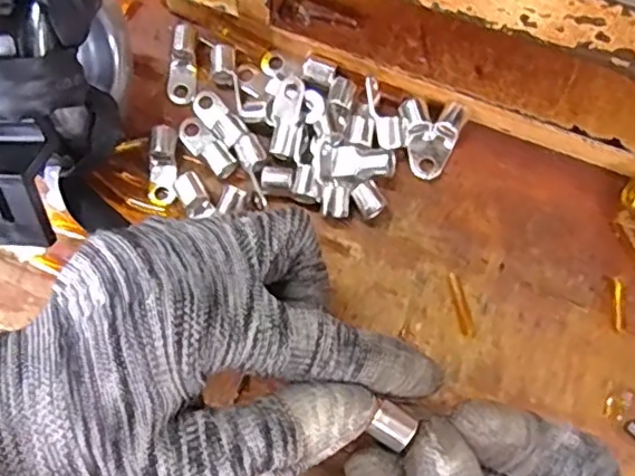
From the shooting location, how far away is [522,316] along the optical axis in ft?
0.822

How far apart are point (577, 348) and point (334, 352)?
0.400 feet

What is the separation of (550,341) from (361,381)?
10.6 centimetres

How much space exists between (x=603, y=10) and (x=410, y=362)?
0.118 meters

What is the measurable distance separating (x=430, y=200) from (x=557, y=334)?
2.83 inches

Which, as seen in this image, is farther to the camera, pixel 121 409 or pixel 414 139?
pixel 414 139

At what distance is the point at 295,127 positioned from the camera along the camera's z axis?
0.852 feet

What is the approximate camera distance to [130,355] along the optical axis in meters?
0.156

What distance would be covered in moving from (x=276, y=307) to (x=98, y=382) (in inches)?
2.06

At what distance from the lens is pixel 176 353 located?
0.158m

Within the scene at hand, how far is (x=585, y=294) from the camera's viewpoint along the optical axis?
0.255 m

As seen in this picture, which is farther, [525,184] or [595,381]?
[525,184]

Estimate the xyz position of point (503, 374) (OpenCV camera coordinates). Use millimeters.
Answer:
(71, 53, 244)

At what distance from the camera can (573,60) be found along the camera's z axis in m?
0.268

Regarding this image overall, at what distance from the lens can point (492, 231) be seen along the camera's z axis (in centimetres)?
26.0

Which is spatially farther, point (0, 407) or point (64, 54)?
point (64, 54)

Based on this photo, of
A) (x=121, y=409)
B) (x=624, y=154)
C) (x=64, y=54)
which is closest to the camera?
(x=121, y=409)

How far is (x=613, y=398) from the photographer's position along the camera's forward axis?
0.242m

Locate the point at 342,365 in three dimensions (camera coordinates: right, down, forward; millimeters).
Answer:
(6, 36, 173)

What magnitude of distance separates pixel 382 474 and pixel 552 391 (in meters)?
0.095

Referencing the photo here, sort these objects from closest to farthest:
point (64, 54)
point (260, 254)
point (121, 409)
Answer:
point (121, 409)
point (260, 254)
point (64, 54)

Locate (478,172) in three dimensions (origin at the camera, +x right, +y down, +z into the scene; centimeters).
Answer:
(6.5, -2.6, 26.8)

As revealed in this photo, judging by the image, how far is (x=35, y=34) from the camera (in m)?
0.207
